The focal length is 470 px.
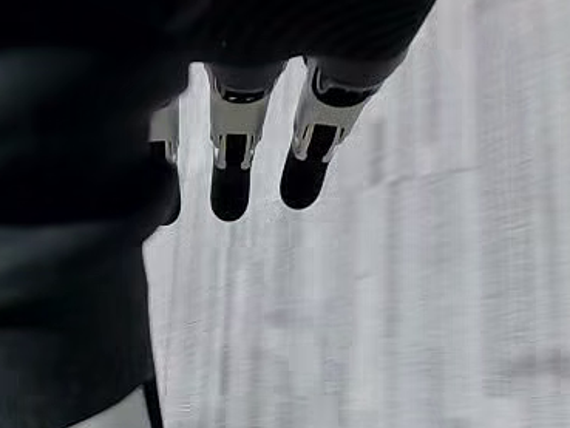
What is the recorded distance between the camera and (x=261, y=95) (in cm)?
11.8

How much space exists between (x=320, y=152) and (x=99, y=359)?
0.106 meters

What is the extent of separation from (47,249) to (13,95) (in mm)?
16

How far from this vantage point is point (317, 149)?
147mm

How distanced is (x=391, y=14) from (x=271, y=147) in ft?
2.058

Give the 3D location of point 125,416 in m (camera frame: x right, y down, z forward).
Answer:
(-0.022, 0.029, 0.060)

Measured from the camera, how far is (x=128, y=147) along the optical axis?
53 mm

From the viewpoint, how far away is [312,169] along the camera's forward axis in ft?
0.520

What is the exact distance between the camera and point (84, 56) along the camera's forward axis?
4.5 cm

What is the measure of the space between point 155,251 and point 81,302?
27.75 inches

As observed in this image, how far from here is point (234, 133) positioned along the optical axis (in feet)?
0.446

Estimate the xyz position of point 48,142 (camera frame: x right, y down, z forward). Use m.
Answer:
(-0.024, -0.007, 0.046)

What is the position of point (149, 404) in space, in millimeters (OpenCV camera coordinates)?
(-21, 29, 67)

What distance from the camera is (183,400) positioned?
624 millimetres

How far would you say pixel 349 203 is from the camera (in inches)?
24.33

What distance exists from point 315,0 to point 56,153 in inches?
1.52

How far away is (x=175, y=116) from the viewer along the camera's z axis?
0.418 ft
